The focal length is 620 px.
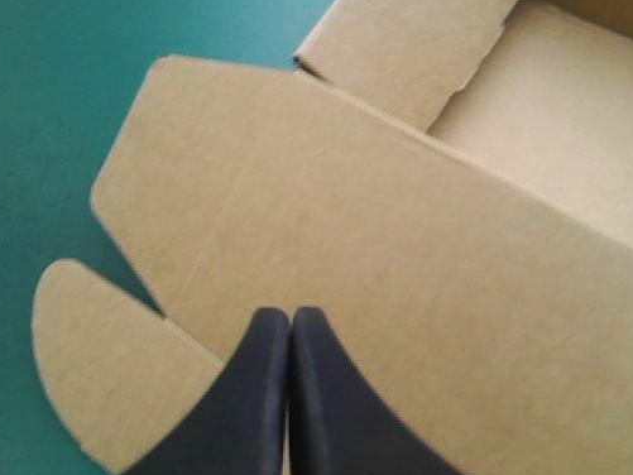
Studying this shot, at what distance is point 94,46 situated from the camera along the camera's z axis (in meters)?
0.511

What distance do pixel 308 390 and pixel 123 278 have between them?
373 millimetres

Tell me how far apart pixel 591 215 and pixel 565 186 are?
0.025m

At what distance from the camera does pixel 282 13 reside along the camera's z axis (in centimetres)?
49.7

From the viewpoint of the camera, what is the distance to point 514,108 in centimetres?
44.3

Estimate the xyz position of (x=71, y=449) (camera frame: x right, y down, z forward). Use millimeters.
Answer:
(-156, 134, 405)

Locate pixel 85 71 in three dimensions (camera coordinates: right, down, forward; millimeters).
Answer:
(-193, -138, 504)

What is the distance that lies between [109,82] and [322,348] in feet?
1.487

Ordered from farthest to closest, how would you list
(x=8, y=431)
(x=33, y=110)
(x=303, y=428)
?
1. (x=33, y=110)
2. (x=8, y=431)
3. (x=303, y=428)

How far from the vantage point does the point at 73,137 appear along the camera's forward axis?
484 millimetres

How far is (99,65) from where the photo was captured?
0.504 meters

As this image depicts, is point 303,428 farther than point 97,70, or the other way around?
point 97,70

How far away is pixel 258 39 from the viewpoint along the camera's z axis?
492 mm

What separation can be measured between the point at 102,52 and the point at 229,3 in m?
0.114

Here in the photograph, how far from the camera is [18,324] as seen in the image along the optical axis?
437 millimetres

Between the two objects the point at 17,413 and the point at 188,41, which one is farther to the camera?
the point at 188,41

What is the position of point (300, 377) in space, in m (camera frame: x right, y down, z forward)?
(-0.003, 0.021, 0.098)

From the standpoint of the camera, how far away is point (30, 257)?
453 mm

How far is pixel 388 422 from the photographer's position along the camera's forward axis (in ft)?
0.274

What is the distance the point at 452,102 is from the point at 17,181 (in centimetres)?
33.8

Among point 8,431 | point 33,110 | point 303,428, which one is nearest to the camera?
point 303,428

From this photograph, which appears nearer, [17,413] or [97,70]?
[17,413]

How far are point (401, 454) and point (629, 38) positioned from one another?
0.460 m
